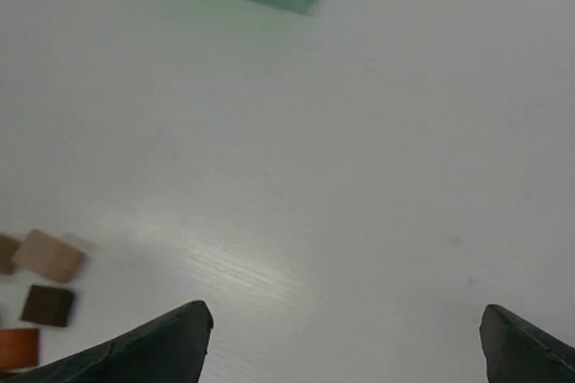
**Which half of the photo would you search to find the reddish-brown block at x=47, y=256, left or right?**
Left

**To spot the dark brown block at x=50, y=304 near the end of an edge-to-edge sweep of the photo, should the sweep begin at the left or right edge?**
Right

